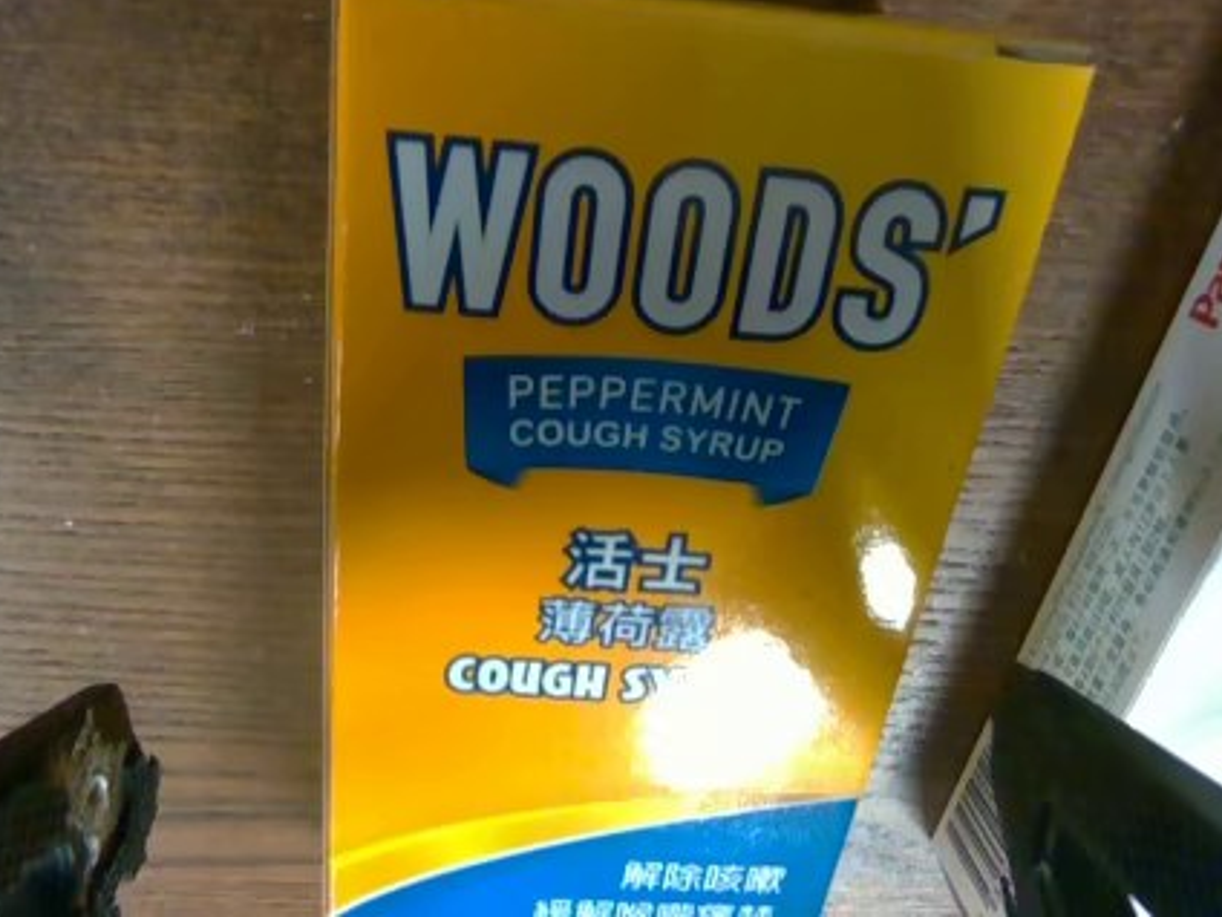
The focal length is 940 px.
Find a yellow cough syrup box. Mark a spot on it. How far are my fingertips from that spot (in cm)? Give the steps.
Where the fingertips would meet: at (522, 738), depth ~ 9.5 cm
Yellow cough syrup box: at (696, 200), depth ~ 7.1 cm
Forward = object depth - fingertip depth = 7.1 - 9.5 = -2.4 cm
Right of the fingertips ~ 1.3 cm
Down from the fingertips ~ -5.0 cm
Straight-line distance = sqrt(forward**2 + right**2 + down**2) = sqrt((-2.4)**2 + 1.3**2 + (-5.0)**2) = 5.7 cm
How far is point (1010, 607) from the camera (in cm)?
13.7
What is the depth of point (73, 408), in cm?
12.3
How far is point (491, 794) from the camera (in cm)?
9.5
